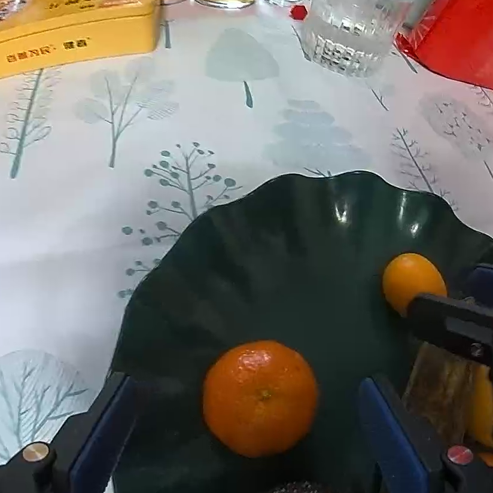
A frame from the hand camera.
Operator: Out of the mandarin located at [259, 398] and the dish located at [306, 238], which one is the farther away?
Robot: The dish
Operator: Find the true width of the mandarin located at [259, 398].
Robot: 45 mm
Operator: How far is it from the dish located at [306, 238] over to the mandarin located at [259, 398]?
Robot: 89 mm
